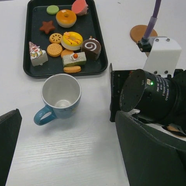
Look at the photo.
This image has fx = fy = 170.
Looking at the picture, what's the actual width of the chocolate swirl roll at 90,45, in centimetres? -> The chocolate swirl roll at 90,45: about 5.5 centimetres.
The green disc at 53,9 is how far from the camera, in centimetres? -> Roughly 59.4 centimetres from the viewpoint.
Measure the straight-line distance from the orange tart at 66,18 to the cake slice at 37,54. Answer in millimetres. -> Somewhere around 183 millimetres.
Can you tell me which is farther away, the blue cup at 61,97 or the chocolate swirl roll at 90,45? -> The farther one is the chocolate swirl roll.
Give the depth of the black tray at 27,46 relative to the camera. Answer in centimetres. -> Roughly 50.6 centimetres.
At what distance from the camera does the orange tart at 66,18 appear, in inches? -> The depth is 21.7 inches.
